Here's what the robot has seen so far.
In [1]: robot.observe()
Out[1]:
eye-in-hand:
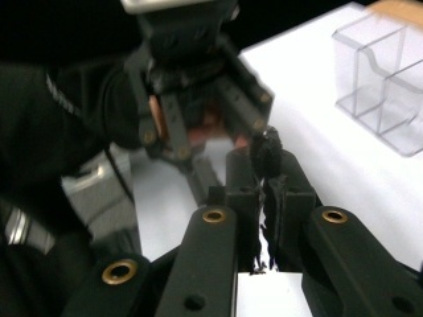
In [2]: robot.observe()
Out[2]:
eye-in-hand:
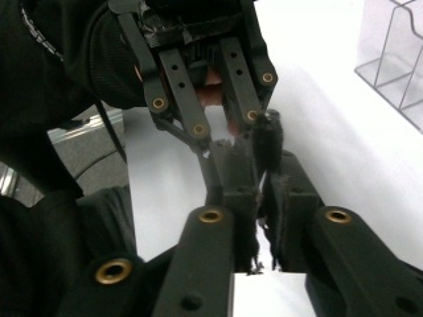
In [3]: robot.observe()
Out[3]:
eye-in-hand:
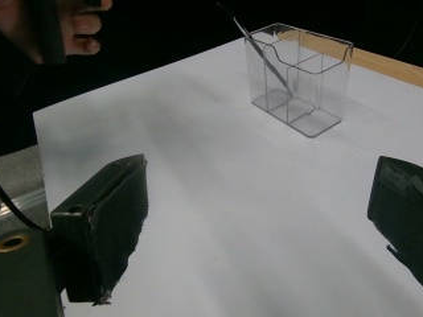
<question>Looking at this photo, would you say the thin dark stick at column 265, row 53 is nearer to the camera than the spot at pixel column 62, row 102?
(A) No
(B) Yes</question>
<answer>B</answer>
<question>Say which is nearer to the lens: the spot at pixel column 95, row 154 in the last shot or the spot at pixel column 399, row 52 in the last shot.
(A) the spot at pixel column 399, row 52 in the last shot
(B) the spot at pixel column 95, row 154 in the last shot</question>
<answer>B</answer>
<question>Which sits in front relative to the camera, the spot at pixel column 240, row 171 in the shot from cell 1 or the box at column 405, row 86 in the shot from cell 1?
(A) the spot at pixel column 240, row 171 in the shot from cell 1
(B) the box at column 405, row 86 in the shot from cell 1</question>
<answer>A</answer>
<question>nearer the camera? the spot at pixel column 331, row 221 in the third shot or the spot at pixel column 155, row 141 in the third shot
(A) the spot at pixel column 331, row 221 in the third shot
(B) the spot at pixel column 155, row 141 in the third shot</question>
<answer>A</answer>
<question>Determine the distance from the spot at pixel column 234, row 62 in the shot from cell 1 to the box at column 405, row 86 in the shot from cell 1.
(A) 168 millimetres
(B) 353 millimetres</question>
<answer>A</answer>
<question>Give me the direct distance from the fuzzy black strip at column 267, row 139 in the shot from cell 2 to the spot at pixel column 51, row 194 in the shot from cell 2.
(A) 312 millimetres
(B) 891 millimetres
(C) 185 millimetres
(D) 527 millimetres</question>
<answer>A</answer>
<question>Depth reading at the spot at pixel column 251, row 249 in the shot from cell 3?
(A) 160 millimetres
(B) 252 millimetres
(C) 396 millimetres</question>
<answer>B</answer>
